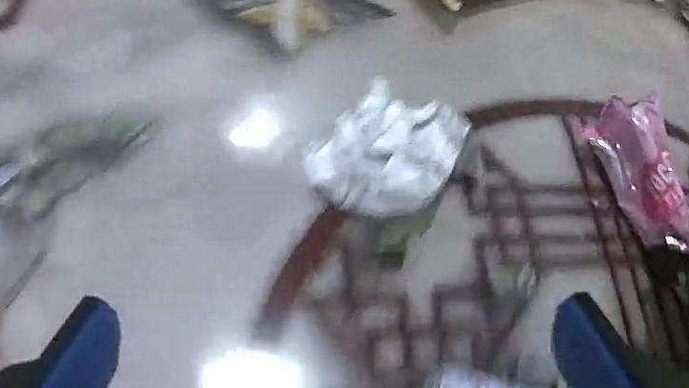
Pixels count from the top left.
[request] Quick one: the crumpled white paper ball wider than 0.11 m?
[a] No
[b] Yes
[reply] a
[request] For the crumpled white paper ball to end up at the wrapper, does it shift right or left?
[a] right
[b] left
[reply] a
